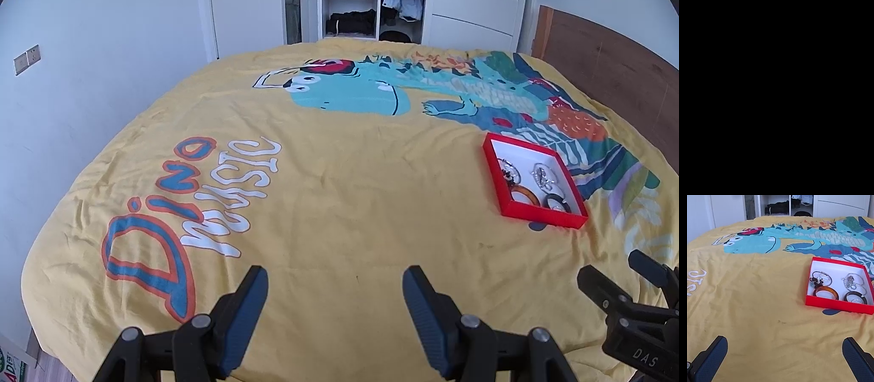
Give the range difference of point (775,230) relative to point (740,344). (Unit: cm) 57.8 centimetres.
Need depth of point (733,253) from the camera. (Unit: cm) 62.5 centimetres.
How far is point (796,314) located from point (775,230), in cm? 69.1 centimetres.
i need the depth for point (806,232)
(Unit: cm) 81.6 centimetres.
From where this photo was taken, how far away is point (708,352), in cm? 7.4 centimetres.
